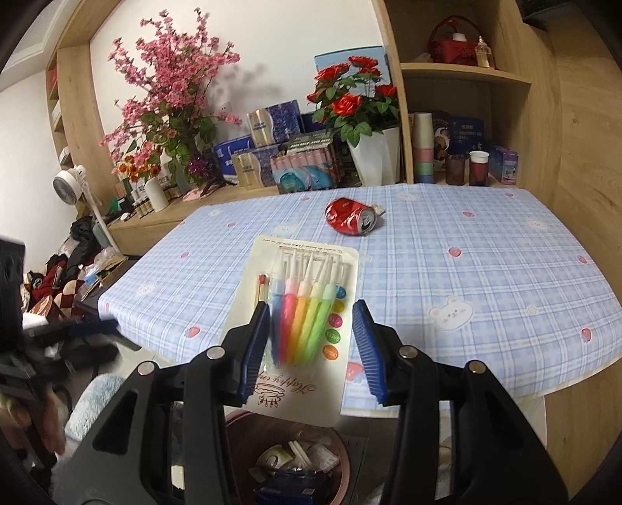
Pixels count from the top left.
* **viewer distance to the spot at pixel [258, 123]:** 33.4 in
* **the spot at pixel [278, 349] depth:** 4.6 in
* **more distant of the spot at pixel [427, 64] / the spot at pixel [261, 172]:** the spot at pixel [261, 172]
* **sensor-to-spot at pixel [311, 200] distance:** 26.5 in
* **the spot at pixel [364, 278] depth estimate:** 14.6 in
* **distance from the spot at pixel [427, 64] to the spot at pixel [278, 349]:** 26.5 in
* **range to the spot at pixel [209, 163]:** 43.1 in
